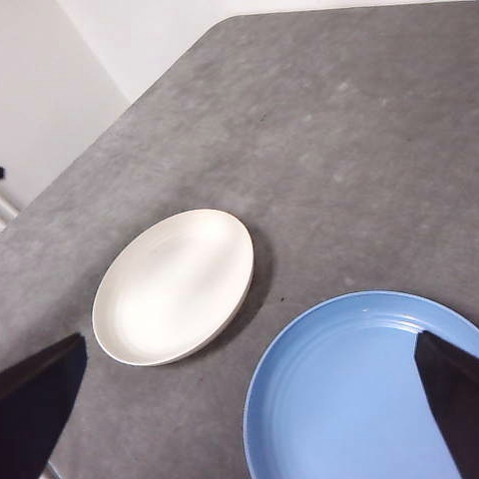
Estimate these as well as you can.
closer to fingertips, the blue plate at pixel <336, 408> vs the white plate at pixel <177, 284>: The blue plate
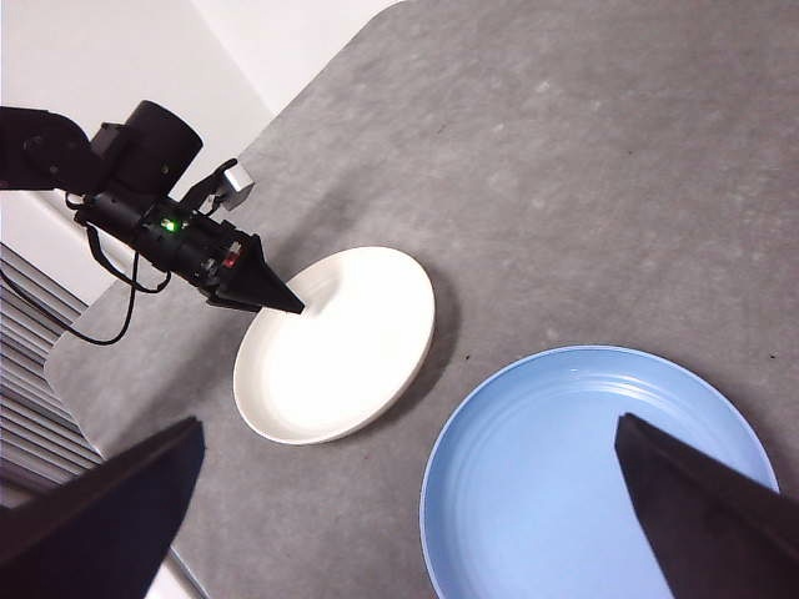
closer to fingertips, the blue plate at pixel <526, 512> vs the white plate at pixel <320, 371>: The blue plate
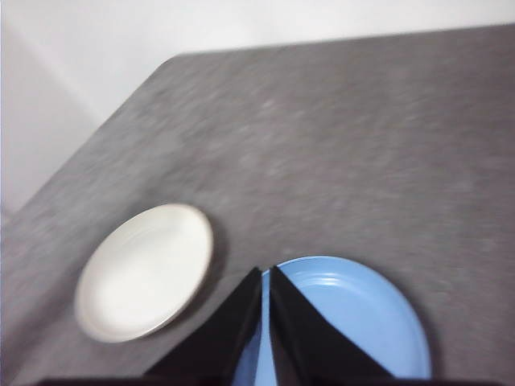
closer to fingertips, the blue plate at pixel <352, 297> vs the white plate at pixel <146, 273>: The blue plate
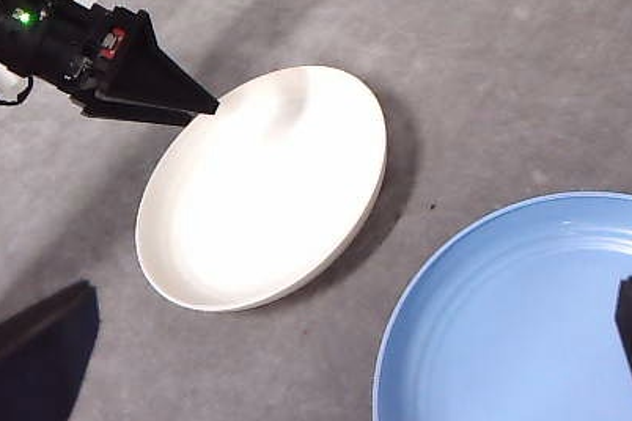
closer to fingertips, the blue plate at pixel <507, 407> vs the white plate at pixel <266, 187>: The blue plate
